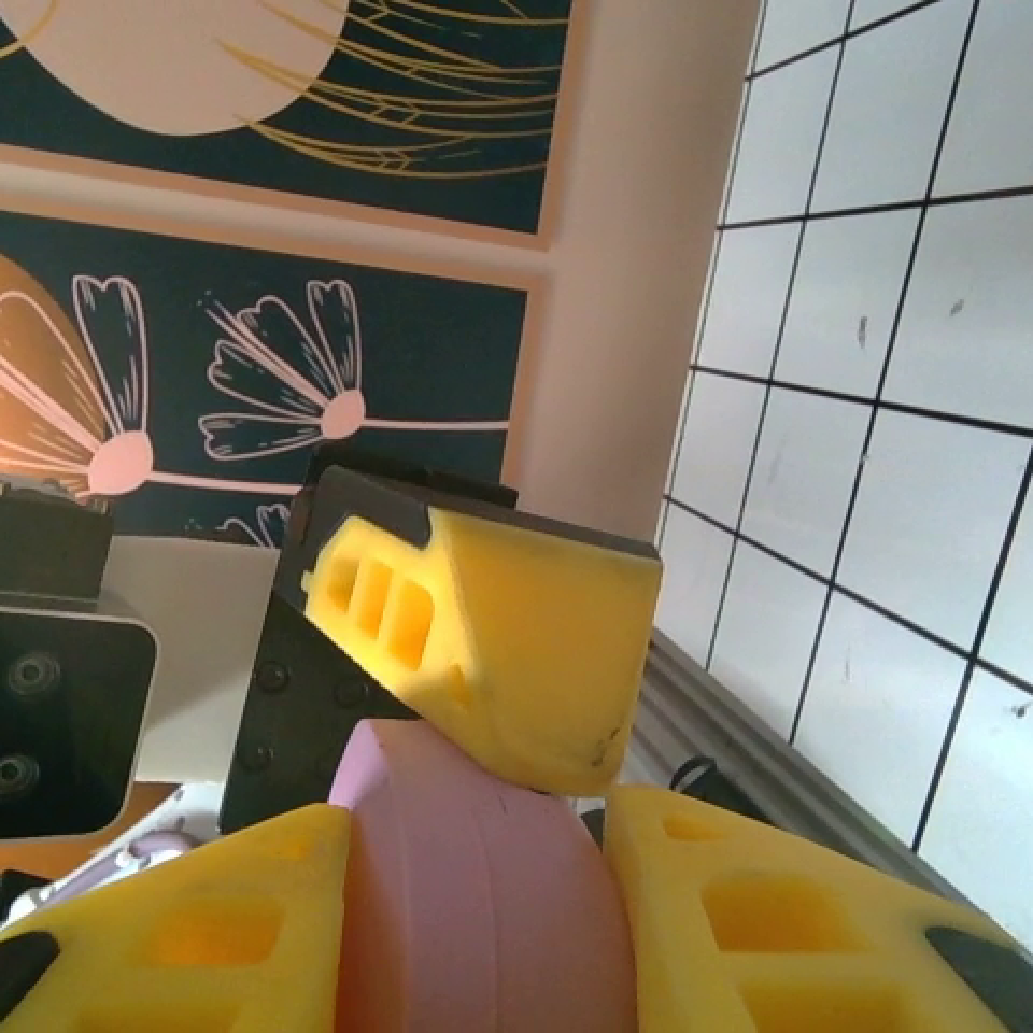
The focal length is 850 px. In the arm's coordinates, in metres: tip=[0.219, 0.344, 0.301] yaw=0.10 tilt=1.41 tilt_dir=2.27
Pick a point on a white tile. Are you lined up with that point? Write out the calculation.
White tile: pixel (997, 267)
Where the gripper would land if lowered vertically: right of the image
Error right in the image ≈ -0.113 m
Error up in the image ≈ 0.263 m
Image right, in the arm's axes = (cos(yaw), sin(yaw)) = (cos(0.10), sin(0.10)) = (0.995, 0.100)
Image up, in the arm's axes = (-sin(yaw), cos(yaw)) = (-0.100, 0.995)
Move = error right · image right + error up · image up = -0.113 · (0.995, 0.100) + 0.263 · (-0.100, 0.995) = (-0.139, 0.250) m
Target = tip + move = (0.219, 0.344) + (-0.139, 0.250) = (0.080, 0.594) m
Distance to move = √((-0.139)² + 0.250²) = 0.286 m
Lined up (within 0.02 m)? 0.286 ≥ 0.02, so no
